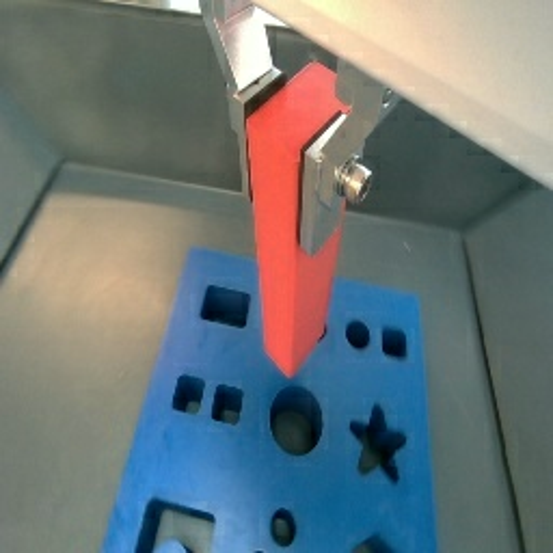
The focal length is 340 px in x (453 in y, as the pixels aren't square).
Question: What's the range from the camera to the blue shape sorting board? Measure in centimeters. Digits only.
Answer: 25.8

